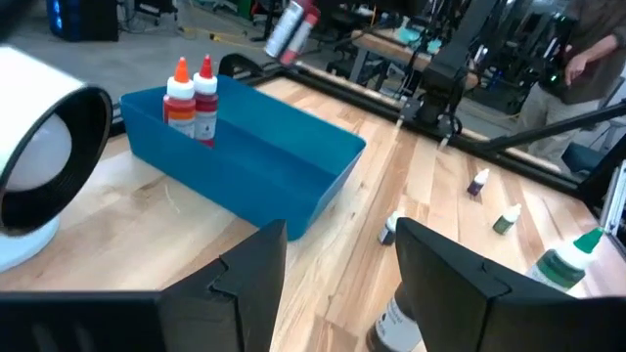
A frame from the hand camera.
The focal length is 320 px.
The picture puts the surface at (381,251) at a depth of 0.36 metres.
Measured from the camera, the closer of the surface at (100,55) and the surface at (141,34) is the surface at (100,55).
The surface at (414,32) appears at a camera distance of 2.41 metres.
